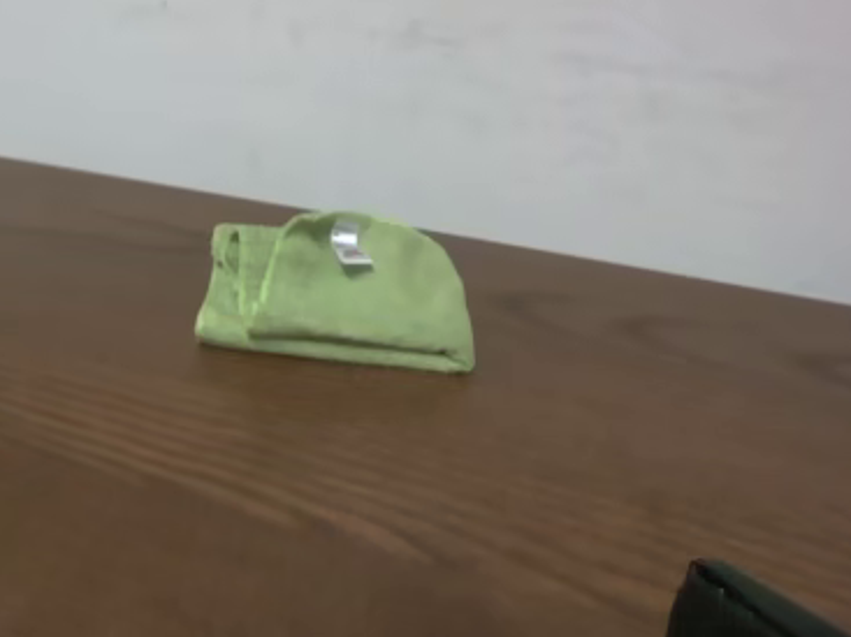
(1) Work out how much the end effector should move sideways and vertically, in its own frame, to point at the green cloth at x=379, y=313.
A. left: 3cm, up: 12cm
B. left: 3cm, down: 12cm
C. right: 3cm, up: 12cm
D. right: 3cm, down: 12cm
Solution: D.
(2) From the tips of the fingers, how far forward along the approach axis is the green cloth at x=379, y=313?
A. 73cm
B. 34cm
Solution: B.
